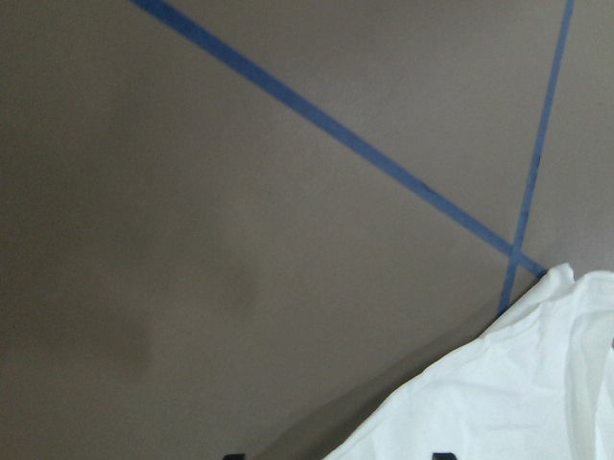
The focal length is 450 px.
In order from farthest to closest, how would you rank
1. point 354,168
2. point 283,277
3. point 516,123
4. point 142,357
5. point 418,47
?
point 516,123
point 418,47
point 354,168
point 283,277
point 142,357

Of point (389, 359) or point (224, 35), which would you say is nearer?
point (224, 35)

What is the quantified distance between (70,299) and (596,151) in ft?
1.28

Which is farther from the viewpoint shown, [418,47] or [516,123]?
[516,123]

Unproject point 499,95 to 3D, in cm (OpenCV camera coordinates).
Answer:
(13.1, -9.4, 30.4)

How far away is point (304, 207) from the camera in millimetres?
228

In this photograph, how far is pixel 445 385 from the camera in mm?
271

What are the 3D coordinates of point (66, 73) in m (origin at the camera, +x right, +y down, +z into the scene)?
(-0.095, -0.063, 0.175)

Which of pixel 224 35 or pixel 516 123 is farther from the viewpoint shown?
pixel 516 123

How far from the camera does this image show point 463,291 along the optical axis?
28.8cm

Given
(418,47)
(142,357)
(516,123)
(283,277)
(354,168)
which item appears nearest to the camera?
(142,357)

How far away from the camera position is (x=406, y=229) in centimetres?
26.3

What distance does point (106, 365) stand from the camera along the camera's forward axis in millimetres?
183

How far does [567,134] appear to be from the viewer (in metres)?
0.34

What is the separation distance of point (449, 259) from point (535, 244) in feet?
0.29

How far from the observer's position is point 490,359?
289mm

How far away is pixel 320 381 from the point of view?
23.3 cm

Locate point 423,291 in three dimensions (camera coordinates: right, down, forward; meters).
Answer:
(0.070, 0.036, 0.271)

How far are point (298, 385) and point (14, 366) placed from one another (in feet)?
0.41

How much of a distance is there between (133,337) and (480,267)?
8.55 inches

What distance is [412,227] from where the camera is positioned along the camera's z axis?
265 mm

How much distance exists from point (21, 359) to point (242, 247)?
98mm

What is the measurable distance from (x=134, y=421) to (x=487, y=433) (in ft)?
0.71
